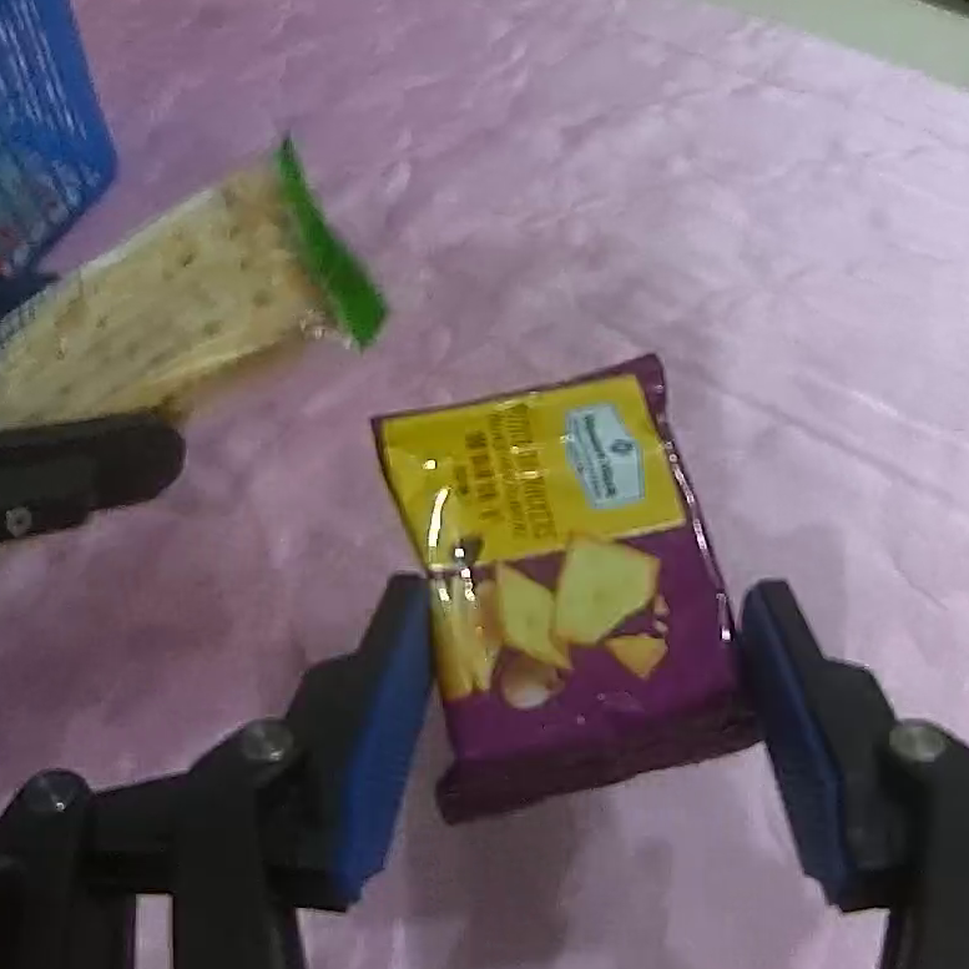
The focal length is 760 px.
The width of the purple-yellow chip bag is 0.041 m.
